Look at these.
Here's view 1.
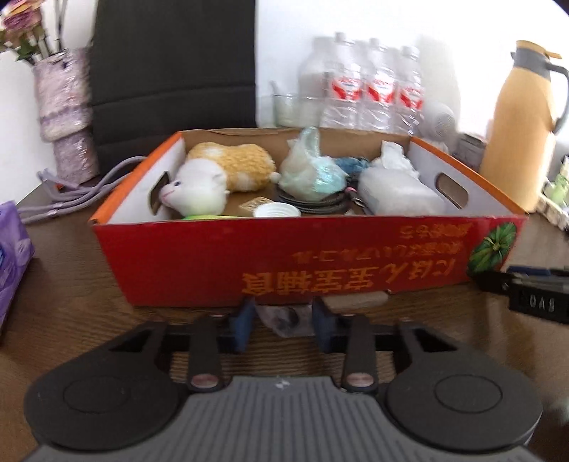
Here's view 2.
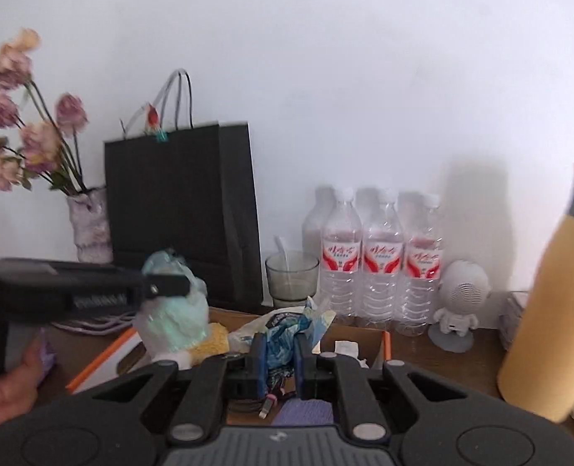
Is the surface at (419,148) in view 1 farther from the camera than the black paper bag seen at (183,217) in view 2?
No
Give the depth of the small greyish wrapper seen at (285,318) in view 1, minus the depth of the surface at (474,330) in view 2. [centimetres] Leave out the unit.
-28.8
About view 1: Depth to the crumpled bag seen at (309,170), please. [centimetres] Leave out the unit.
25.0
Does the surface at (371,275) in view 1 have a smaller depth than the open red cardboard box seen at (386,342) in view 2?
Yes
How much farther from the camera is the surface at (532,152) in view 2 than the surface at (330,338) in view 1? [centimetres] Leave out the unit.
26.3
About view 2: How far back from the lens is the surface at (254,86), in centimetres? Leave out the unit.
45.9
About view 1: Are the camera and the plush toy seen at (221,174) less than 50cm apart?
Yes
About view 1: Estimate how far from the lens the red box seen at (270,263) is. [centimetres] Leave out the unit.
14.2
